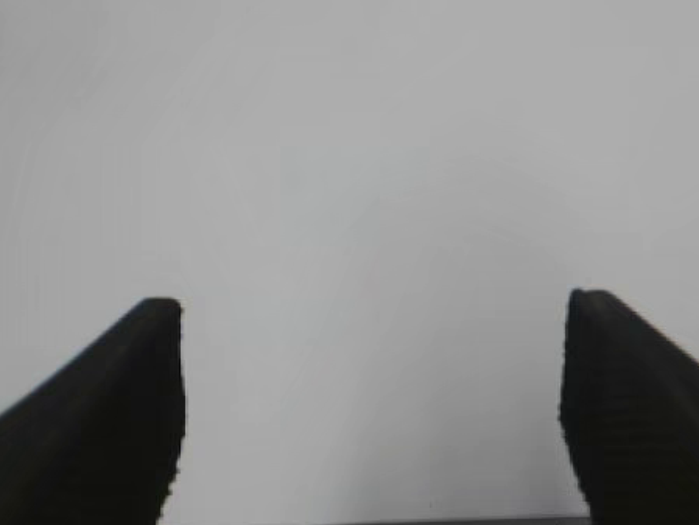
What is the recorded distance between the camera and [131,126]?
46.9cm

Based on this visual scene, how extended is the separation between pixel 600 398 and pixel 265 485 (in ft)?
0.889

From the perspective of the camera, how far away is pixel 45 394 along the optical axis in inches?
3.63

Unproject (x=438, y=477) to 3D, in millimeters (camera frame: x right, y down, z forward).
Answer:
(40, 95, 349)

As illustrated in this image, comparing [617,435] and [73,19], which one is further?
[73,19]

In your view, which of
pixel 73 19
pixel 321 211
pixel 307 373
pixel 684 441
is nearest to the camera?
pixel 684 441

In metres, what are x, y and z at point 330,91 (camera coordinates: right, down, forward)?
(-0.012, -0.107, 0.473)

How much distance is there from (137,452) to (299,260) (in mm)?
309

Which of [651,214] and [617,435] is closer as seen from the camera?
[617,435]

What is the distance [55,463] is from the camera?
8.0cm

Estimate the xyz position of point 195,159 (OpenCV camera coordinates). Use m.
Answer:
(-0.091, -0.061, 0.453)

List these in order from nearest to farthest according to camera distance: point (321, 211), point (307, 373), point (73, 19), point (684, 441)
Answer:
point (684, 441), point (307, 373), point (321, 211), point (73, 19)

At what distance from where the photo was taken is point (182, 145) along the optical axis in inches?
18.07

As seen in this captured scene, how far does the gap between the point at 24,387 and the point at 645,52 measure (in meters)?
0.404

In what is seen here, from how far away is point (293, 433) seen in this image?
0.364 m

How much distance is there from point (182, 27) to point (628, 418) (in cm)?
47.7

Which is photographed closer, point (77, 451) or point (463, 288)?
point (77, 451)

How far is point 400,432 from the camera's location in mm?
360

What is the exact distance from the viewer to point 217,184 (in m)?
0.442

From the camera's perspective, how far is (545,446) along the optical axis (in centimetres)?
35.2

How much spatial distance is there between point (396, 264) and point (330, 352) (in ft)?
0.195

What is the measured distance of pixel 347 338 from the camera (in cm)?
38.6

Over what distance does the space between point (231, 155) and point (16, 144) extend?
0.432 feet
